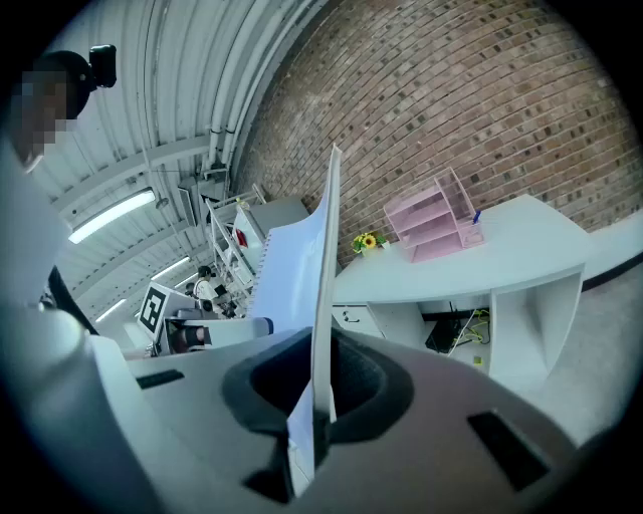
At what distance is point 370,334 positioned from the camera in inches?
29.98

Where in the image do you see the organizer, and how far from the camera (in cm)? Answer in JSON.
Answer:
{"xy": [432, 228], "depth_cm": 57.4}

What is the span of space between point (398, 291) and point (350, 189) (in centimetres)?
80.3

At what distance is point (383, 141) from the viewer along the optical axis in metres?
0.740

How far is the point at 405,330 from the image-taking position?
32.74 inches

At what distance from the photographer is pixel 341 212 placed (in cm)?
119.4

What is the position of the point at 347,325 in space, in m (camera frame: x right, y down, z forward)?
(0.171, 0.439, 0.860)

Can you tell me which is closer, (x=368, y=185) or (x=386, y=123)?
(x=386, y=123)

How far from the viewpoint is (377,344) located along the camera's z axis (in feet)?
0.247

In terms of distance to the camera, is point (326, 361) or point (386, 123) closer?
point (326, 361)

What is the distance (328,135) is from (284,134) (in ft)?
1.592

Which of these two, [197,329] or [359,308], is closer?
[197,329]

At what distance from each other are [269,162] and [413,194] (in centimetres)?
141.8

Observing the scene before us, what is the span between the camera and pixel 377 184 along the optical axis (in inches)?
35.55

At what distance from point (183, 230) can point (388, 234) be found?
3.753m

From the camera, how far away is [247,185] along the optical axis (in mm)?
1935

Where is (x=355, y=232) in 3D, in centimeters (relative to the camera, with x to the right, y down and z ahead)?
(29.2, -17.3, 119.8)

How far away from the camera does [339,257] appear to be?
4.761ft

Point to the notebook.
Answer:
(324,292)
